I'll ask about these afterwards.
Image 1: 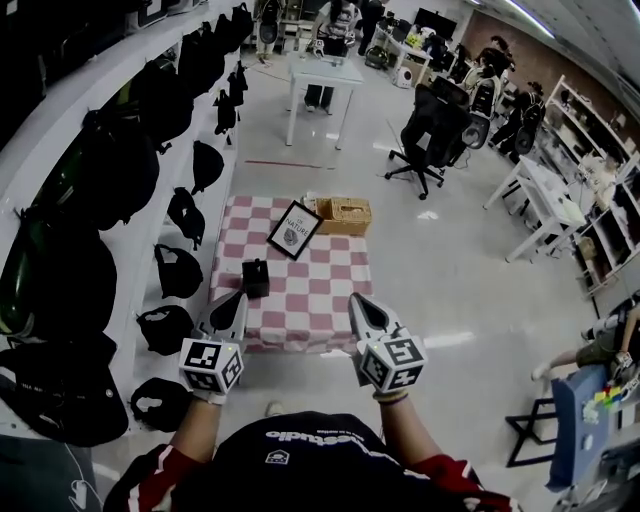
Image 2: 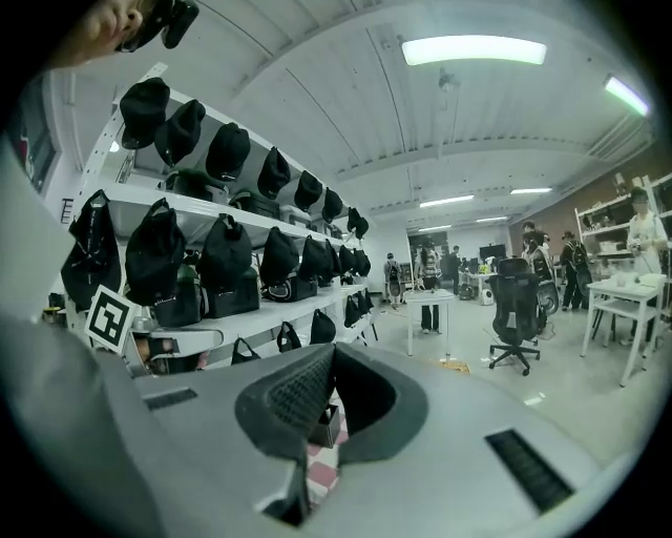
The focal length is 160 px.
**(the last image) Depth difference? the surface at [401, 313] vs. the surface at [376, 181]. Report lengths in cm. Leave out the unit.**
78

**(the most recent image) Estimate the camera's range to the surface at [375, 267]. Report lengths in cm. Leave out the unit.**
458

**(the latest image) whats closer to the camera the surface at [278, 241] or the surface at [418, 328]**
surface at [278, 241]

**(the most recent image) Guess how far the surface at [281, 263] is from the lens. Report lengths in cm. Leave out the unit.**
59

